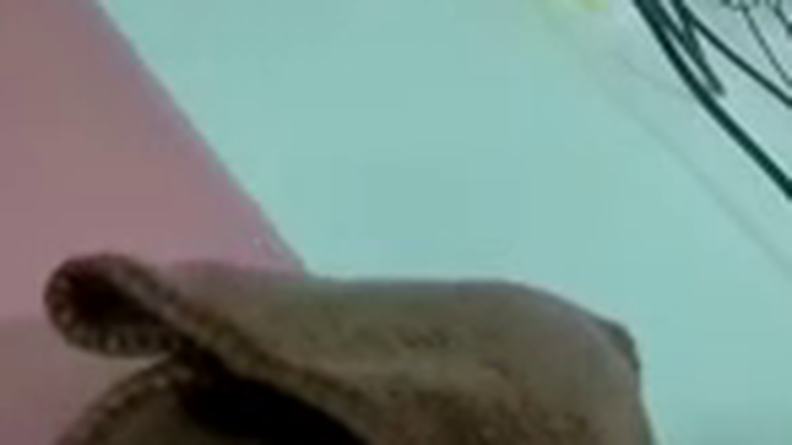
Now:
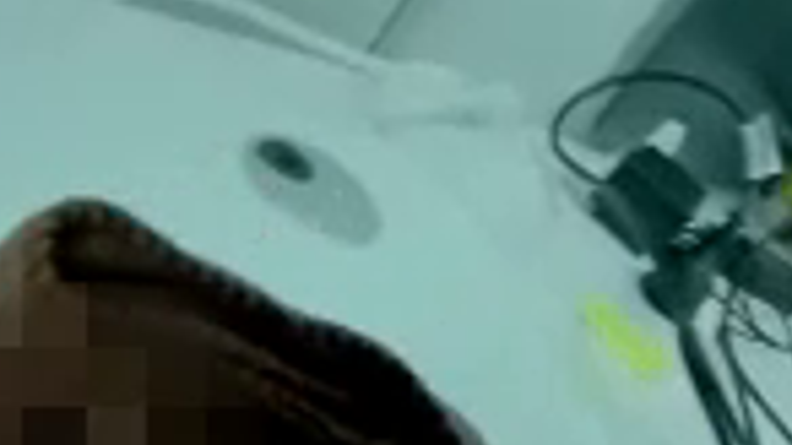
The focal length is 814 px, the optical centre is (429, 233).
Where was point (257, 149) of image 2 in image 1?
out of view
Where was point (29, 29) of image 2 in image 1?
out of view
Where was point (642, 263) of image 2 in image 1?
out of view
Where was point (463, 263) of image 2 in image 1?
out of view
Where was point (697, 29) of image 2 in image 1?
out of view
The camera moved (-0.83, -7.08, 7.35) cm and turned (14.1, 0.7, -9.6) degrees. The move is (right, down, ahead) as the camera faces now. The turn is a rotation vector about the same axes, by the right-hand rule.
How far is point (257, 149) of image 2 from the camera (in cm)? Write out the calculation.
Match in image 1: out of view, so can't triangulate
Depth ≈ 33.2 cm
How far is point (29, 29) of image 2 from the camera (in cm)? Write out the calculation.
Match in image 1: out of view, so can't triangulate
Depth ≈ 29.2 cm
